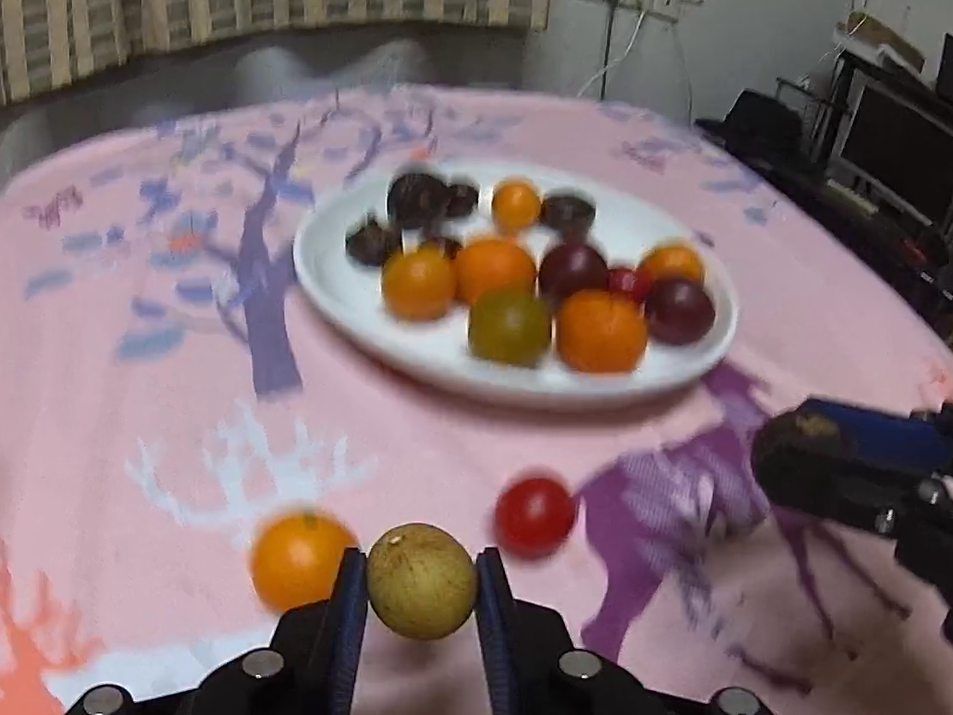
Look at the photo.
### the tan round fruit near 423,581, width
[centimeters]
I'd estimate 2.4 cm.

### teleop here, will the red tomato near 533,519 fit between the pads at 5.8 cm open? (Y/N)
Y

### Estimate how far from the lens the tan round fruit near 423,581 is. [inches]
It's roughly 4.3 in from the lens.

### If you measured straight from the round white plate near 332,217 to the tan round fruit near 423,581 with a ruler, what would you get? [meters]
Around 0.264 m, point to point.

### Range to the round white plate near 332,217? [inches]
I'd estimate 12.0 in.

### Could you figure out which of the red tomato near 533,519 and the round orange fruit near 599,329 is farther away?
The round orange fruit is further away.

